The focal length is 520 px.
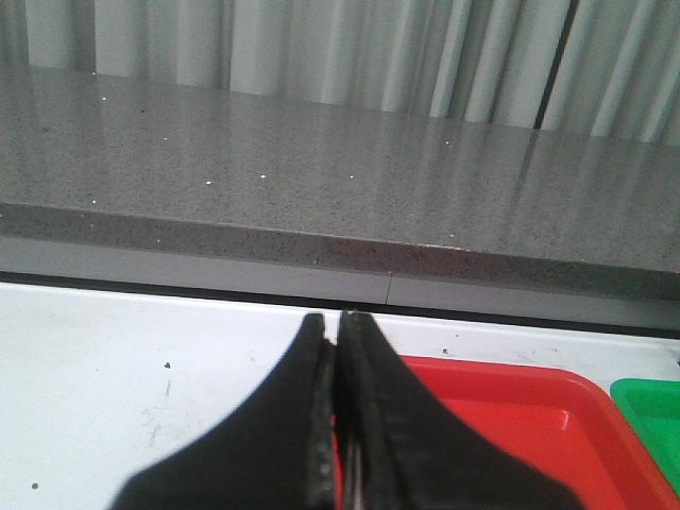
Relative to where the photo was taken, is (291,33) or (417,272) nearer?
(417,272)

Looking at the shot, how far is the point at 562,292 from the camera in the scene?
23.75 inches

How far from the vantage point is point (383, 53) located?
111.9 cm

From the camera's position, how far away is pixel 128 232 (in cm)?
55.5

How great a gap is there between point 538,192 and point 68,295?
0.64m

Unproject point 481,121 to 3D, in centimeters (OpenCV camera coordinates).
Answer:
(32.0, -25.0, 118.8)

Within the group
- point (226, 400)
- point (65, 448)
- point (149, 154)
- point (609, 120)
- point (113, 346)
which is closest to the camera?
point (65, 448)

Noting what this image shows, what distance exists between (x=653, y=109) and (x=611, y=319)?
75.3 cm

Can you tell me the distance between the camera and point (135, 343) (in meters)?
0.51

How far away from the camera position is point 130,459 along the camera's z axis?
39.5cm

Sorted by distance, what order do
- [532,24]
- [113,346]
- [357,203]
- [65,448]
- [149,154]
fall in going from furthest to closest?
[532,24] → [149,154] → [357,203] → [113,346] → [65,448]

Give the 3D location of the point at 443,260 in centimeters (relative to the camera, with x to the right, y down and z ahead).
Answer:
(11.4, 3.3, 57.8)

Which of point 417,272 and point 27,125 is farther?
point 27,125

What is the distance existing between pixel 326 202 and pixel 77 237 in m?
0.28

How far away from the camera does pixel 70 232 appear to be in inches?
21.83

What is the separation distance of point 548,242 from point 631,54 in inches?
28.13

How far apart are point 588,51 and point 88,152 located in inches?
39.38

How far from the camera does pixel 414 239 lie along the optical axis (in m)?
0.58

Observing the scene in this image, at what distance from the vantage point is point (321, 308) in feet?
1.99

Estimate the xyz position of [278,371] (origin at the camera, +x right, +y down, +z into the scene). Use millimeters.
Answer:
(-11, 25, 92)

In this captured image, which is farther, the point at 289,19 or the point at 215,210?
the point at 289,19

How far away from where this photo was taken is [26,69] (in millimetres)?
1089

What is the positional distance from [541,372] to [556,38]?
850mm
